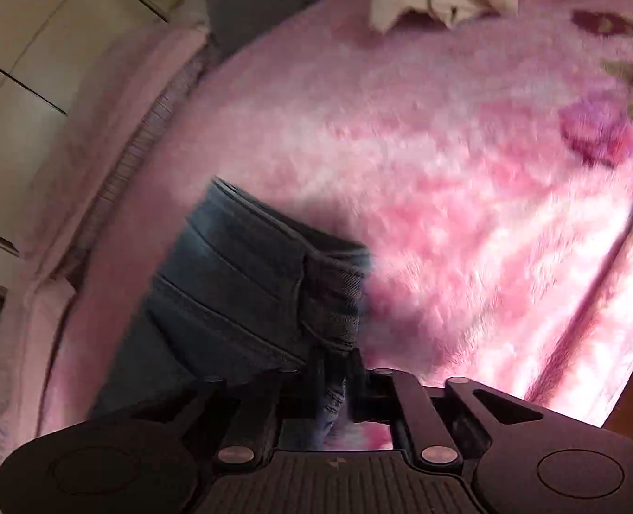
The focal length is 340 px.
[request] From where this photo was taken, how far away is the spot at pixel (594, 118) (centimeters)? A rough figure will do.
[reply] 13 cm.
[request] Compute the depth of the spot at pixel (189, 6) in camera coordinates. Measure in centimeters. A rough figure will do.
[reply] 57 cm.
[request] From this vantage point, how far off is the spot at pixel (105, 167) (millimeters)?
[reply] 626 mm.
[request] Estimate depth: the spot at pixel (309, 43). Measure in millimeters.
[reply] 425 mm.
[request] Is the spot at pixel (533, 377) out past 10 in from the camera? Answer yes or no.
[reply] No.
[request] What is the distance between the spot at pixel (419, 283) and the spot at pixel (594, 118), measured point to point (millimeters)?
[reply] 142 mm.
